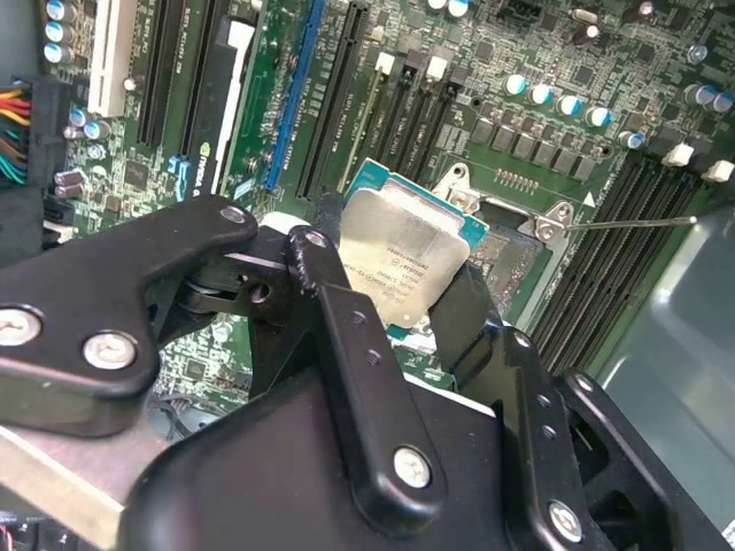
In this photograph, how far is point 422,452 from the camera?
0.210 feet

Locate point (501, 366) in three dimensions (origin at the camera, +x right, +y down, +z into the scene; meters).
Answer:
(0.032, 0.022, 0.106)

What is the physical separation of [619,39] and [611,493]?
191 mm

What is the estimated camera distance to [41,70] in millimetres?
207

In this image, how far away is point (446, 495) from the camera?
6.1 centimetres

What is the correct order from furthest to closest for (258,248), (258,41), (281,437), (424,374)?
1. (424,374)
2. (258,41)
3. (258,248)
4. (281,437)

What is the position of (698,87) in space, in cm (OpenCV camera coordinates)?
(14.7, -8.2, 19.8)

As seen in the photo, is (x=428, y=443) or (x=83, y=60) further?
(x=83, y=60)

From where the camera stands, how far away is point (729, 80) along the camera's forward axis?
0.201 metres

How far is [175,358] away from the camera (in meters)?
0.274

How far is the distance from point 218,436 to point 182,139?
7.70 inches

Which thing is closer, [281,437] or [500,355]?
[281,437]

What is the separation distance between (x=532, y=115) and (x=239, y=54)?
0.445ft

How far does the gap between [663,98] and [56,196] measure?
305 mm

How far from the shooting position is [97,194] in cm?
23.8

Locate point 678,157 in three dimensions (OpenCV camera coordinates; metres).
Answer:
(0.137, -0.051, 0.197)

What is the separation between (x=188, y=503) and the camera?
0.051 m

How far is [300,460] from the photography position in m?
0.062

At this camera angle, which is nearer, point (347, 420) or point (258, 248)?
point (347, 420)

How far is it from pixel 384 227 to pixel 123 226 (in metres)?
0.075

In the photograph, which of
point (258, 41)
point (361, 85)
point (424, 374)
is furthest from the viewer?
point (424, 374)

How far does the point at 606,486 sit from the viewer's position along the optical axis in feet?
0.317

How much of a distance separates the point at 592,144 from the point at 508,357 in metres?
0.153
